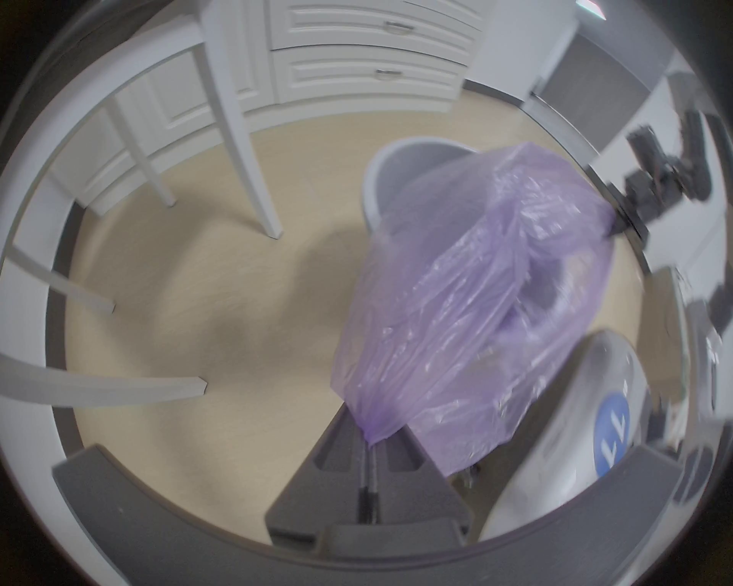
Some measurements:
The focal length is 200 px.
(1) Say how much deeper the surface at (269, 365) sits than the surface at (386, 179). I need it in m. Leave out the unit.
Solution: 0.124
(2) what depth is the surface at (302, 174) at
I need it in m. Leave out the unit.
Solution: 0.455
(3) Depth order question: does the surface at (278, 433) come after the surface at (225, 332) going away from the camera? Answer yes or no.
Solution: No.
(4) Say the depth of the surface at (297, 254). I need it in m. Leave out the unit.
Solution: 0.379
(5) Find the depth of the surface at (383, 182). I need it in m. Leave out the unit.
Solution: 0.177
